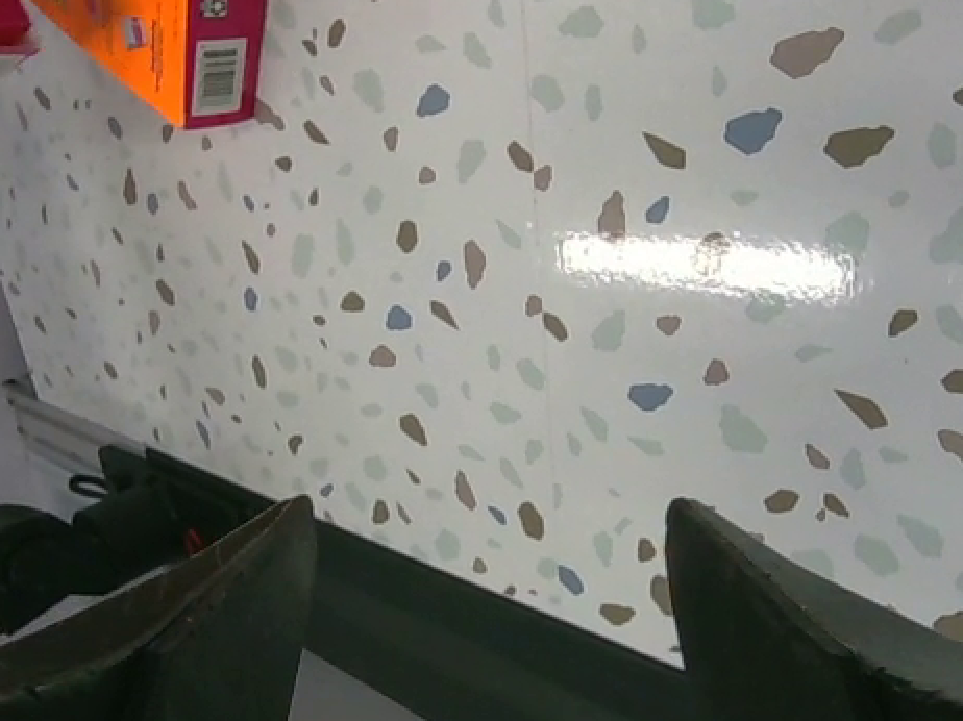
What is the projected distance from the fingertips to the white barcode label at (217, 65) along the approach direction? 0.275 metres.
Give the lateral move that would center the gripper on the white barcode label at (217, 65). 0.125 metres to the left.
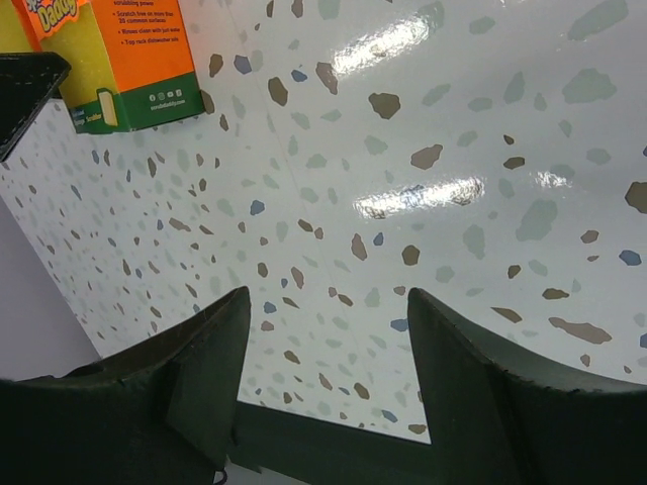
What is the projected distance from the fingertips to the orange pack at (131, 81) along the approach direction? 0.165 metres.
Give the lateral move that would center the gripper on the orange pack at (131, 81). 0.128 metres to the left.
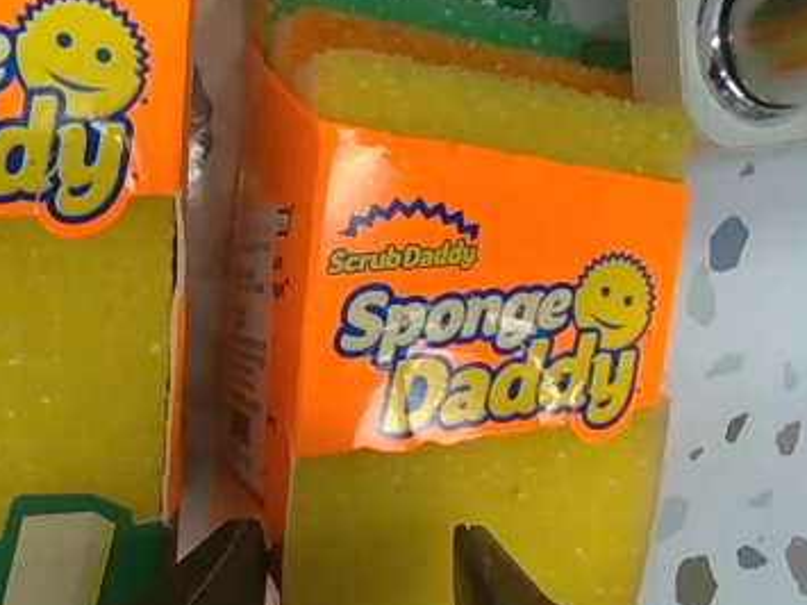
What is the projected distance from the fingertips to the sponge pack at (464, 203) along the approach direction? 0.035 metres.
Give the lateral move that would center the gripper on the sponge pack at (464, 203). 0.018 metres to the right.
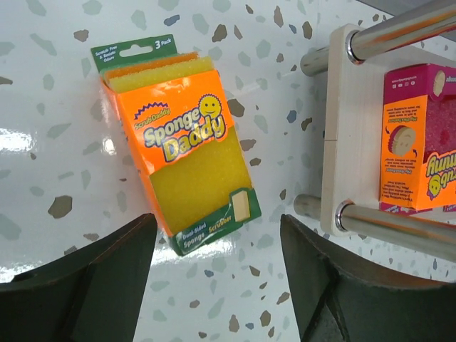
What is the projected distance from the fingertips to the orange pack at (418, 138) along the approach direction? 0.108 metres.
Give the lateral move that would center the gripper on the orange pack at (418, 138). 0.178 metres to the right.
